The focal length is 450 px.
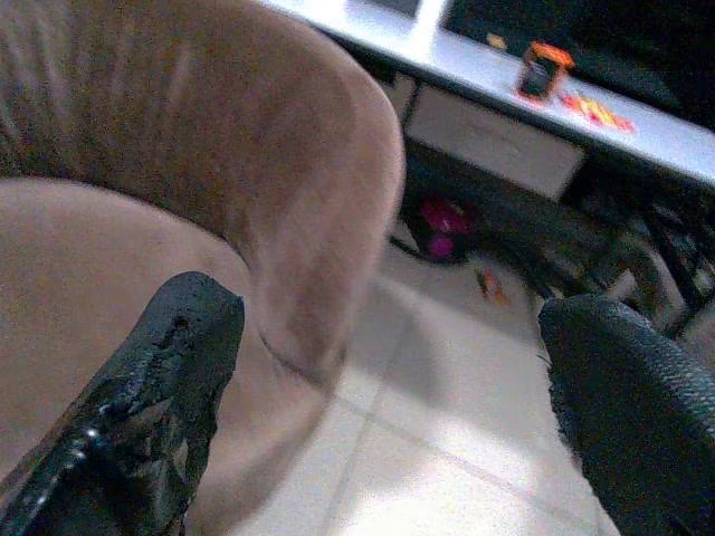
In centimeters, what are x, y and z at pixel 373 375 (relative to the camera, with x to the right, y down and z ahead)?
(3.6, 27.4, 110.1)

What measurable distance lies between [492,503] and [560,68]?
842mm

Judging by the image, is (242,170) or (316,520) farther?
(316,520)

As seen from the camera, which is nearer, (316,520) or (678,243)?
(316,520)

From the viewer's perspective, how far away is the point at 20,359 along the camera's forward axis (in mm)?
482

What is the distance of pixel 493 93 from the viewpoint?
758 millimetres

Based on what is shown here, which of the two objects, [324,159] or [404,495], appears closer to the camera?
[324,159]

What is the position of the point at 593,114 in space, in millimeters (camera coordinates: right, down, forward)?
(431, -273, 827)

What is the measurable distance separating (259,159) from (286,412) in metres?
0.377

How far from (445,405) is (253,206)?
0.691 meters

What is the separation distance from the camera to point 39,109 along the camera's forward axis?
28.42 inches

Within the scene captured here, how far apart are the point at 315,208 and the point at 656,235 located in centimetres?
94.1

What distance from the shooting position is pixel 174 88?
72.5cm

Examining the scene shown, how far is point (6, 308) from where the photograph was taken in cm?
52.2

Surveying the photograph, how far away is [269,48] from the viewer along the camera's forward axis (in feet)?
2.304

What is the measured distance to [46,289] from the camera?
561 millimetres

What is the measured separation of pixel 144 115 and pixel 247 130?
0.183 meters

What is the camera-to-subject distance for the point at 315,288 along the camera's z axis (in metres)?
0.535

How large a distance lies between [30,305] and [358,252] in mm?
394

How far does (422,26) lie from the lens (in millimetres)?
1255

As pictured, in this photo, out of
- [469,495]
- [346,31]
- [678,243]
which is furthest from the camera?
[678,243]

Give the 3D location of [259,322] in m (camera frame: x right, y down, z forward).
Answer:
(-0.136, 0.081, 0.621)

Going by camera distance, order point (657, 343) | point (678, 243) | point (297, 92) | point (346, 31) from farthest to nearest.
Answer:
point (678, 243)
point (346, 31)
point (297, 92)
point (657, 343)
